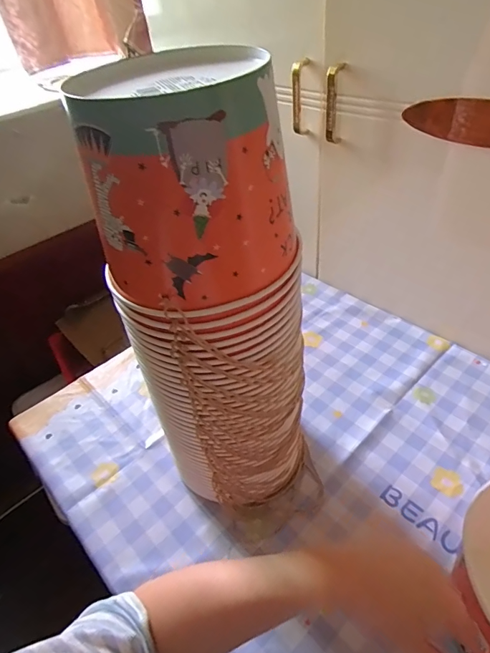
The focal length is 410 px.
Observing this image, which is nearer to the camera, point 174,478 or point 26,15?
point 174,478

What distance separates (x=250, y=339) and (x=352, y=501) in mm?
282

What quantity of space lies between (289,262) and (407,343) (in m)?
0.427

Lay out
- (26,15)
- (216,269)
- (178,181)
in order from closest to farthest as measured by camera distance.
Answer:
(178,181)
(216,269)
(26,15)

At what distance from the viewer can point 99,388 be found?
2.094ft

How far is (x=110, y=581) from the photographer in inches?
17.22

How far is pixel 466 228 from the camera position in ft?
2.775

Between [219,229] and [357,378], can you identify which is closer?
[219,229]

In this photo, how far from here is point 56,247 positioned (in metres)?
0.894

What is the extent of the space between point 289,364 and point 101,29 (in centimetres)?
147.8

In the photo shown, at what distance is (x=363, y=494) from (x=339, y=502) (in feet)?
0.105

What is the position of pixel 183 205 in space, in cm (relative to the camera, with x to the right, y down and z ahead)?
(-3.7, -7.3, 24.4)

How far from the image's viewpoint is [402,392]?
23.21 inches

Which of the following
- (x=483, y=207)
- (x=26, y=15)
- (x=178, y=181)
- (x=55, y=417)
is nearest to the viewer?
(x=178, y=181)

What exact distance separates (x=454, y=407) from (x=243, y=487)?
0.322m

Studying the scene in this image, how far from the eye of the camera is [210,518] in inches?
18.73

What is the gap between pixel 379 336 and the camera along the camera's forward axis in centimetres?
68.2

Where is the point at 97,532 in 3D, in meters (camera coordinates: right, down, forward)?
(-0.172, 0.239, 0.471)

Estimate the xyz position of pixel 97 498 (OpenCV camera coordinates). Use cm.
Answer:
(-18.4, 21.4, 50.5)

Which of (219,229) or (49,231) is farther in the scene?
(49,231)

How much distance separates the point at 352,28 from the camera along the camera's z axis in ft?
2.070

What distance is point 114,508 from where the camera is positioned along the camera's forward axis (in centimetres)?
49.4

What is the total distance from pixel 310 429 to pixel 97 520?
0.291 metres
